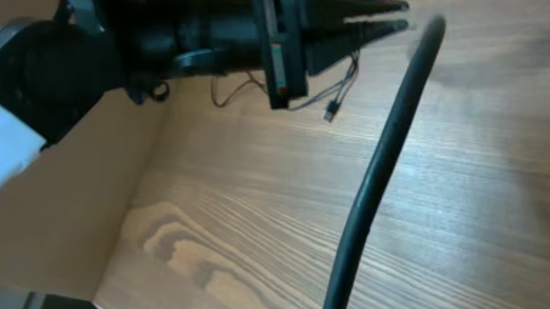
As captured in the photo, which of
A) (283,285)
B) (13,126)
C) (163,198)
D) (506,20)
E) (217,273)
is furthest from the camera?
(163,198)

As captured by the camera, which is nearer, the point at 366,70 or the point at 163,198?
the point at 366,70

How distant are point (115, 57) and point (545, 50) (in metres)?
0.413

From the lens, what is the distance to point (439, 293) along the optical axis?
0.452 m

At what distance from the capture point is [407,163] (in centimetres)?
53.1

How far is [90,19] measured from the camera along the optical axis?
29.8 cm

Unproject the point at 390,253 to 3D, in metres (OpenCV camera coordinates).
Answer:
(0.130, 0.111, 0.507)

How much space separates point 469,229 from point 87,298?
0.788 m

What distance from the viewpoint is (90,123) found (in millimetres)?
912

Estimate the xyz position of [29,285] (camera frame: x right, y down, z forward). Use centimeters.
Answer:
(-44.8, 24.1, 89.1)

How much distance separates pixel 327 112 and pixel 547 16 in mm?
297

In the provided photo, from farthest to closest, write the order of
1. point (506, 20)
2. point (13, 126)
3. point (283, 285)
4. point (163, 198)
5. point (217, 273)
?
point (163, 198)
point (217, 273)
point (283, 285)
point (506, 20)
point (13, 126)

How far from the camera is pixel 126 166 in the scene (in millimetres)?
964

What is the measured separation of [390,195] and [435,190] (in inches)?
2.23

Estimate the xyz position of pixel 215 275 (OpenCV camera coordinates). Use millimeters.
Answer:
(-89, 184, 713)

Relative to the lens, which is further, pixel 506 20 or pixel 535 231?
pixel 506 20

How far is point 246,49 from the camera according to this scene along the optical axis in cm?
31.4

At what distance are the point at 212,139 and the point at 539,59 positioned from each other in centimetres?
55.0

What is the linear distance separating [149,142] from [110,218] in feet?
0.556

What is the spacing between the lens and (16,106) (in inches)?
11.18

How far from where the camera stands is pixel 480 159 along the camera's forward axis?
0.468 metres

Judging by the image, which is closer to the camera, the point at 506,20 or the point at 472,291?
the point at 472,291

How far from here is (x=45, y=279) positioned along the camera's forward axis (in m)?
0.905
